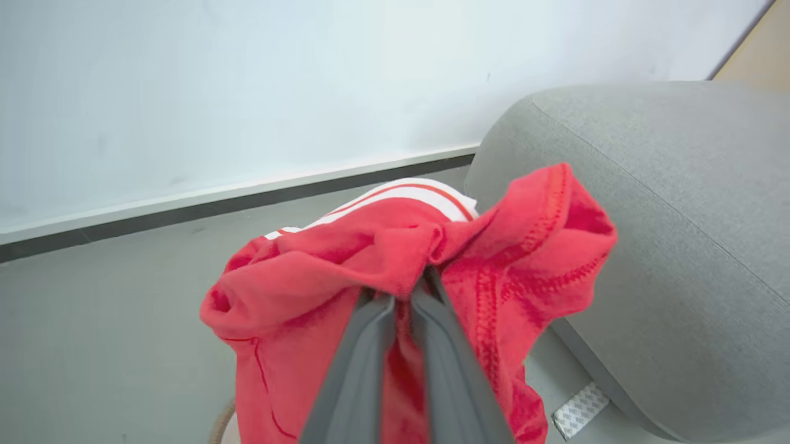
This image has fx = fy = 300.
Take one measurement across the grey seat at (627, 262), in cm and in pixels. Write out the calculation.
Physical size: about 54.5 cm
Edge pixels: (627, 83), (627, 414)
Size in pixels = 414 - 83 = 331 px
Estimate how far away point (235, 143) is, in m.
0.557
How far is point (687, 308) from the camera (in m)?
0.334
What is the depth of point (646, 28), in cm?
81.2
